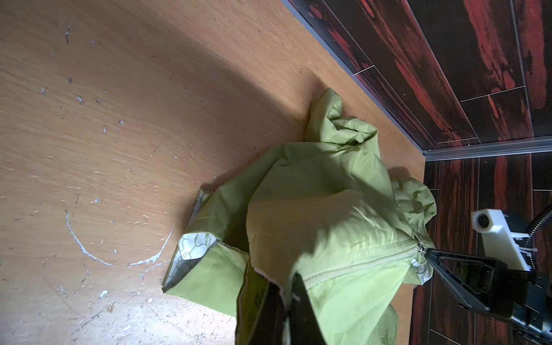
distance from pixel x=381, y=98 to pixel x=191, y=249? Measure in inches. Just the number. 23.5
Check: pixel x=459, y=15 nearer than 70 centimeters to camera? Yes
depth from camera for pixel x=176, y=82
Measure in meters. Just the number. 0.257
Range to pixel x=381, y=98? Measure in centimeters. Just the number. 56.8
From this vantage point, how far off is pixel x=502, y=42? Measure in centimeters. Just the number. 35.7
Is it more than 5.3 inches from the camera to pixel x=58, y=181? Yes
